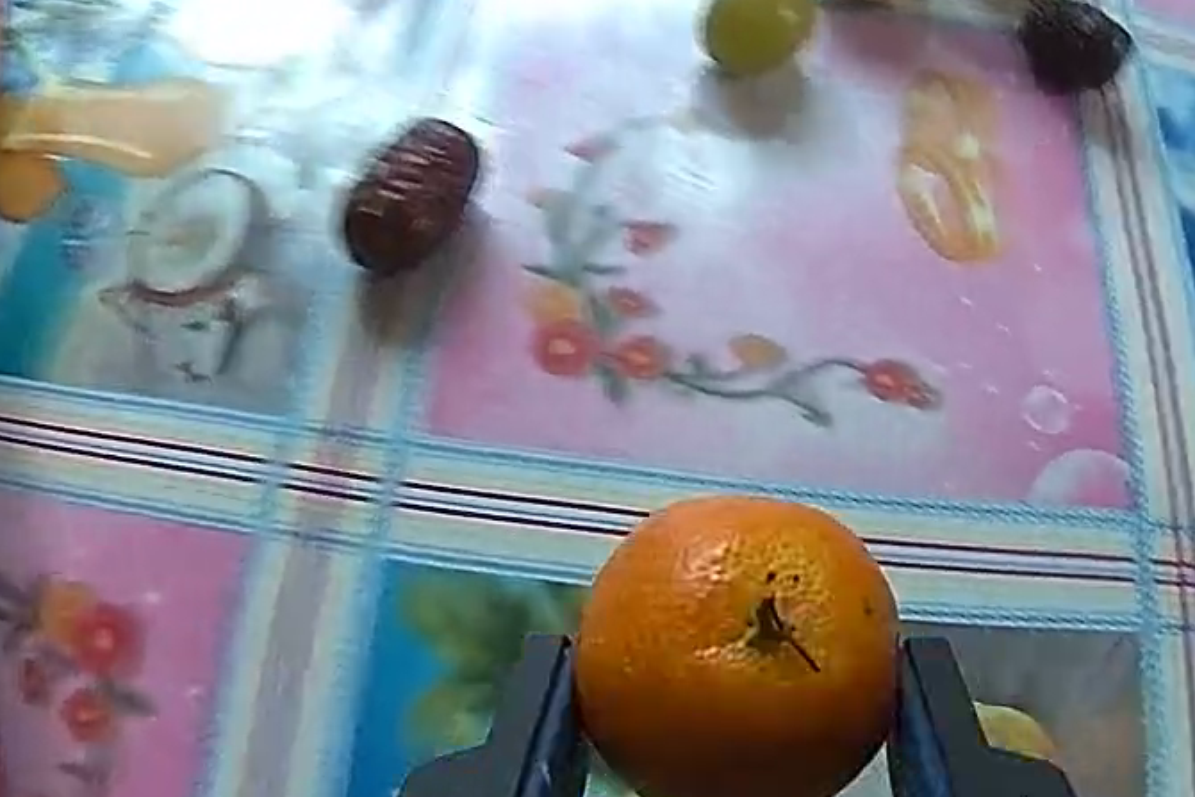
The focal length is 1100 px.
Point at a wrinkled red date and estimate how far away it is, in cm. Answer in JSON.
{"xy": [412, 195], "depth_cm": 18.5}
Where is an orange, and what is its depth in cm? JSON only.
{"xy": [737, 662], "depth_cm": 10.2}
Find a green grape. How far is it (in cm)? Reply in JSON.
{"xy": [760, 16], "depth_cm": 22.0}
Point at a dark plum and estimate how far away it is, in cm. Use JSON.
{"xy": [1076, 43], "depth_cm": 23.2}
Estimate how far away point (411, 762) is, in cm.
15.2
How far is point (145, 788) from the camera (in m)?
0.14
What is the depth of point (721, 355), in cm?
19.5
